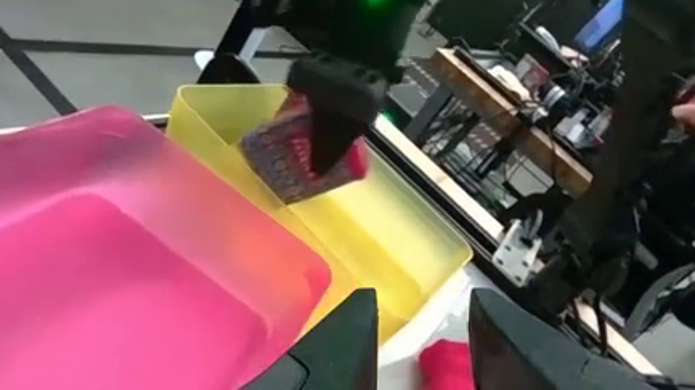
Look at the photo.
tool tip to the tin located at x=300, y=156, distance please
Answer in a sentence.
It's 26.7 centimeters.

